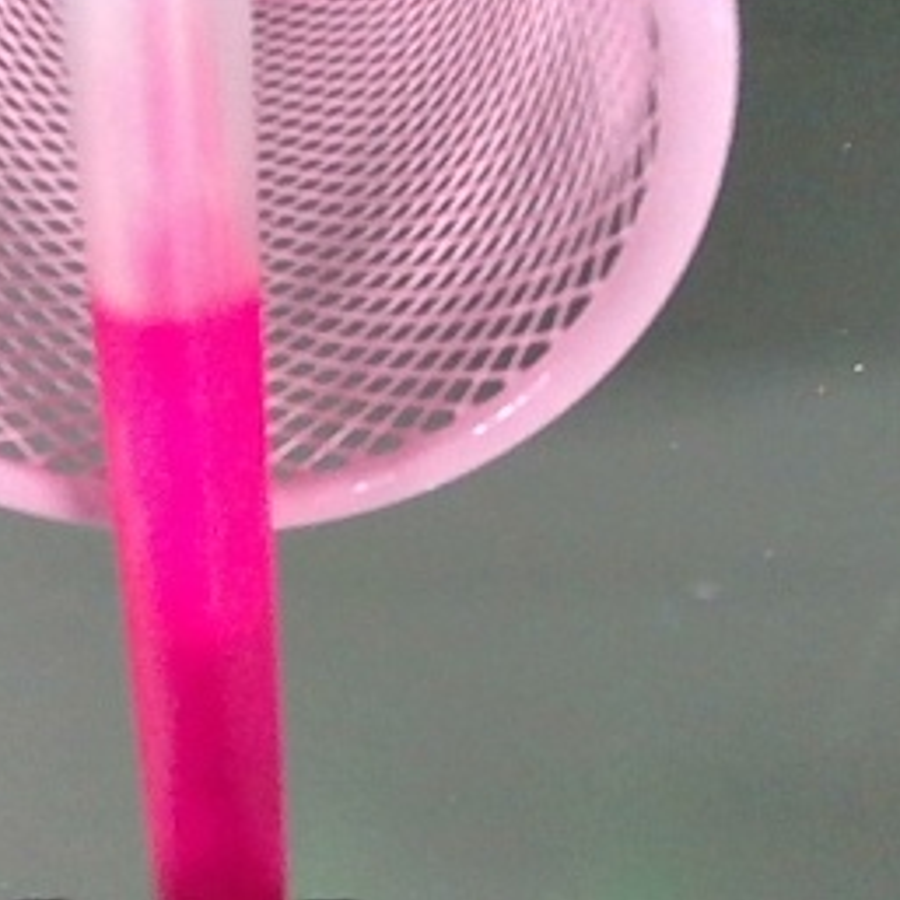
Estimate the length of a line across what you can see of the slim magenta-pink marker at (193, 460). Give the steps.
Real span ≈ 1.3 cm
Opposite edges: (105, 464), (269, 457)
Apparent span = √((269 − 105)² + (464 − 457)²) = 164 px
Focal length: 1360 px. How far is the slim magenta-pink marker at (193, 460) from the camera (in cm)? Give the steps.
Depth = focal length × real span ÷ apparent span = 1360 × 1.3 ÷ 164 = 10.8 cm
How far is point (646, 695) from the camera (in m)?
0.34
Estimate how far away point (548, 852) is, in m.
0.41
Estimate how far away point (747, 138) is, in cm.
21.3
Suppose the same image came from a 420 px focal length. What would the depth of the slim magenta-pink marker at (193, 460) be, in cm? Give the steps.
Depth = focal length × real span ÷ apparent span = 420 × 1.3 ÷ 164 = 3.3 cm
